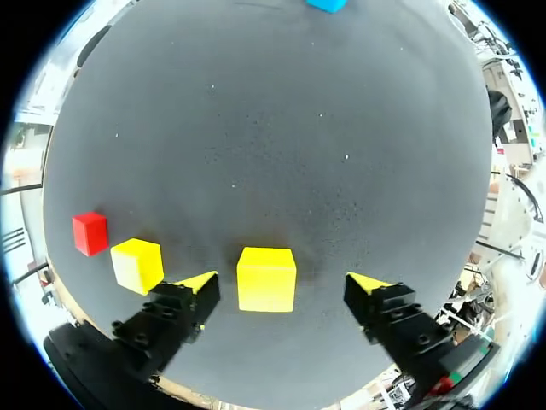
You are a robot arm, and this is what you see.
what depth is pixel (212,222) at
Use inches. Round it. 4 inches.
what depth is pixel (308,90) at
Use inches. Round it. 4 inches.
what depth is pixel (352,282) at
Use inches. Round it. 4 inches.
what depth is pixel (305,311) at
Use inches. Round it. 5 inches.
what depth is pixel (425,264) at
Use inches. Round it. 5 inches.
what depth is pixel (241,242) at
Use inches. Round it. 5 inches.
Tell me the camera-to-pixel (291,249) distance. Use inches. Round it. 5 inches.
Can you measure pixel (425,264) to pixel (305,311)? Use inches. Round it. 5 inches.
